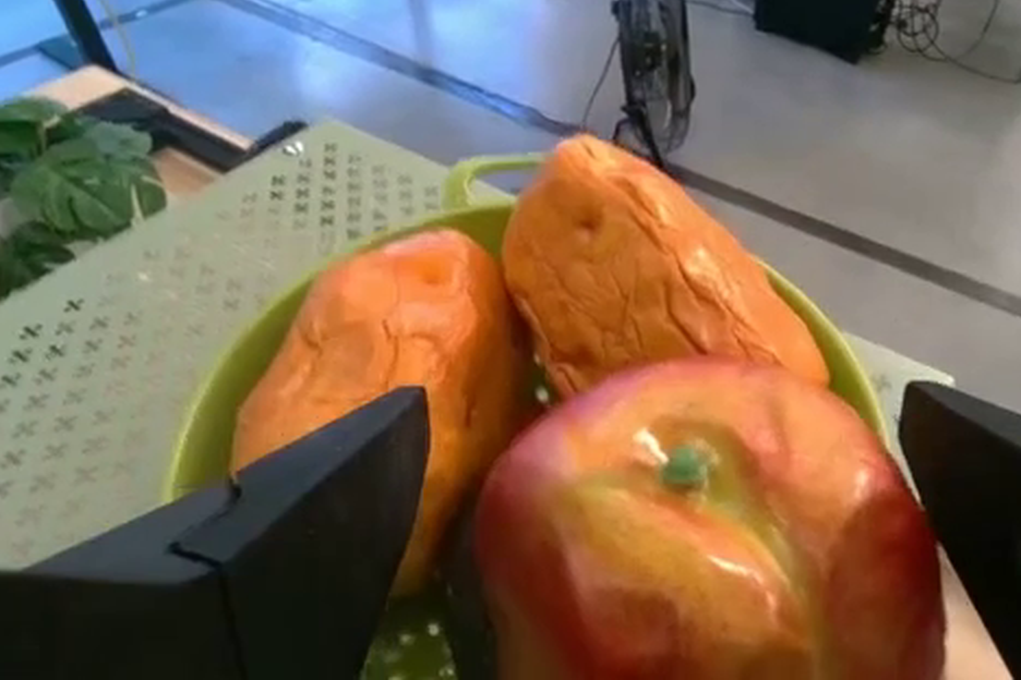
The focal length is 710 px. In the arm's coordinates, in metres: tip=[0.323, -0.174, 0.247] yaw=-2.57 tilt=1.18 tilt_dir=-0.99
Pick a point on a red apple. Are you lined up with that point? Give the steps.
Red apple: at (707, 528)
Spot straight below the gripper: (681, 407)
Offset right in the picture ≈ 0.000 m
Offset up in the picture ≈ -0.026 m
Picture right, in the arm's axes = (cos(yaw), sin(yaw)) = (cos(-2.57), sin(-2.57)) = (-0.841, -0.541)
Picture up, in the arm's axes = (-sin(yaw), cos(yaw)) = (0.541, -0.841)
Move = offset right × picture right + offset up × picture up = 0.000 × (-0.841, -0.541) + (-0.026) × (0.541, -0.841) = (-0.014, 0.022) m
Target = tip + move = (0.323, -0.174) + (-0.014, 0.022) = (0.309, -0.152) m
Length of the move = √((-0.014)² + 0.022²) = 0.026 m
Lined up (within 0.02 m)? 0.026 ≥ 0.02, so no
